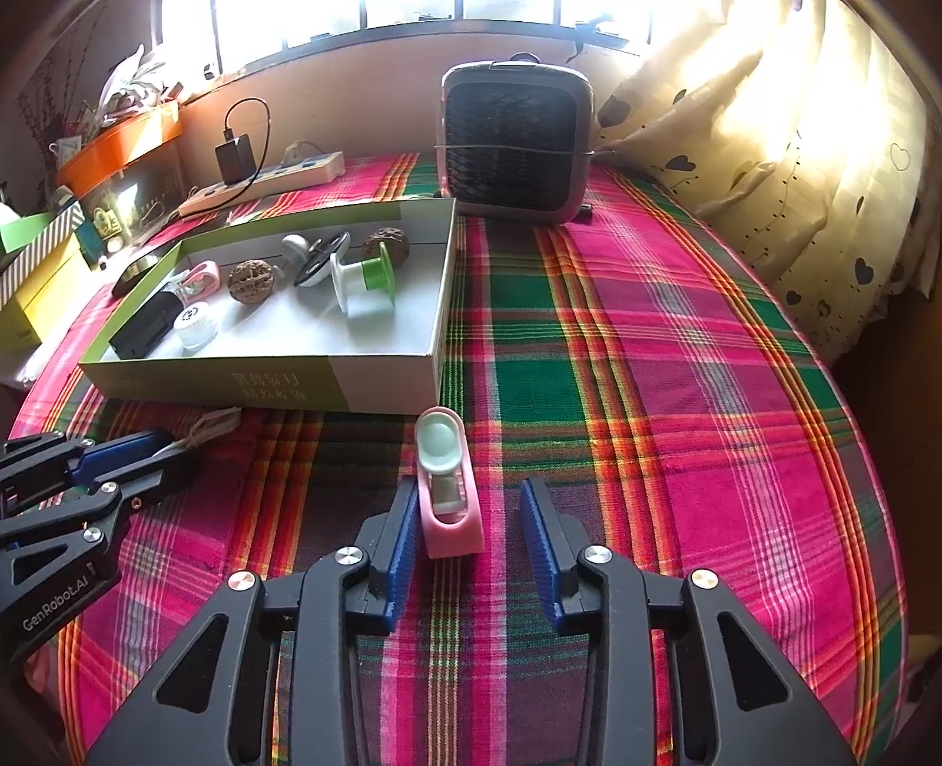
From the gripper camera's point of view, where exactly is the small heater? Please answer with x, y, z in m using the axes x right, y down, z forward.
(0.033, -0.187, 0.200)
How is the pink clip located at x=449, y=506 positioned relative to the camera? Give its x, y, z in m, where the axes are x right, y down, z forward.
(-0.006, 0.034, 0.106)
